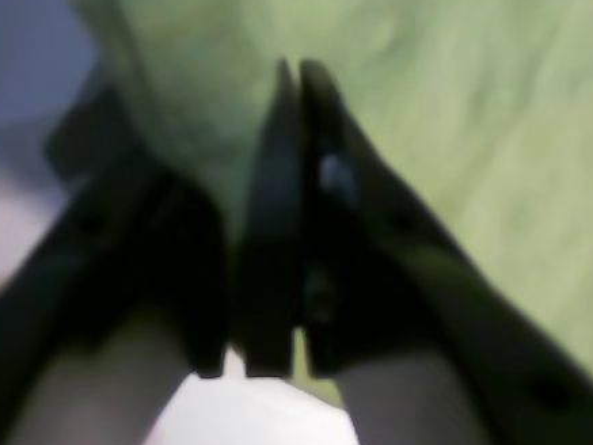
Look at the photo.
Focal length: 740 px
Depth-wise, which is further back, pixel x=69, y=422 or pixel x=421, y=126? Pixel x=421, y=126
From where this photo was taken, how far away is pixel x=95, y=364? 7.8 cm
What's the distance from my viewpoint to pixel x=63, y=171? 12.8 cm
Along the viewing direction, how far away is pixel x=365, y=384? 9.5 cm
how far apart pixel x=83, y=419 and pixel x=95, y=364 0.6 cm
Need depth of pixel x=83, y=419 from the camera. 7.7 cm
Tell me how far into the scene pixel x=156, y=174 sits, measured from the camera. 9.7 cm
